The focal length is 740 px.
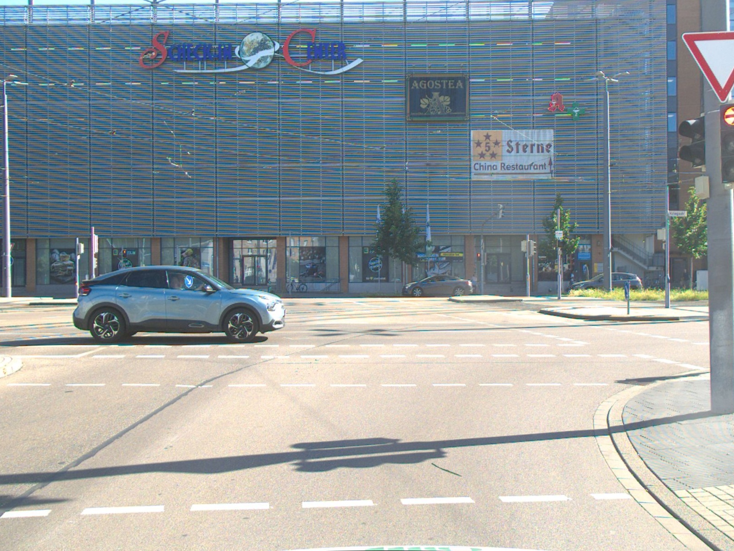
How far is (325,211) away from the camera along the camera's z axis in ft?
206

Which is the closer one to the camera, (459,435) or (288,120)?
(459,435)

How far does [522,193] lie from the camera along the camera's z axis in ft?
204

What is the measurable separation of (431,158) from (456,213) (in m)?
4.88

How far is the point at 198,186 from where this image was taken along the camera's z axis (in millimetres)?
63435

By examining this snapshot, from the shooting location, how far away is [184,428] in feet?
23.8

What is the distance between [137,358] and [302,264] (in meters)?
50.9

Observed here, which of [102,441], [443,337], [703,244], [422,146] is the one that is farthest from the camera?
[422,146]

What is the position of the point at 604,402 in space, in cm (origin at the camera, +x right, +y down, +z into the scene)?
(290, 147, 899)

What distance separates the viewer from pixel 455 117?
2438 inches

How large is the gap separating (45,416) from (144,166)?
58.6 meters

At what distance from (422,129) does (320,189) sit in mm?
9851

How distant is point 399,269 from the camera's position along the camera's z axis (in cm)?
6310

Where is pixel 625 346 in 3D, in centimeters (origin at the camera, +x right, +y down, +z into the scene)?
(529, 138, 1504)

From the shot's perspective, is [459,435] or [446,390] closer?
[459,435]

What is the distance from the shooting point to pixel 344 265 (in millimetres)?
63194

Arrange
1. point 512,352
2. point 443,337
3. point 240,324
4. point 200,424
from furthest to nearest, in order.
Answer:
1. point 443,337
2. point 240,324
3. point 512,352
4. point 200,424

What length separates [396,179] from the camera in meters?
54.5

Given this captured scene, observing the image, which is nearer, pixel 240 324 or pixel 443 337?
pixel 240 324

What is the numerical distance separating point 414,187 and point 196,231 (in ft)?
61.8

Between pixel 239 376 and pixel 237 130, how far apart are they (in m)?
54.6

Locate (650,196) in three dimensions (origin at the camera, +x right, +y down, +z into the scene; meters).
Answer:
(23.88, -6.32, 61.84)

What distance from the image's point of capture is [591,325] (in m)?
19.9
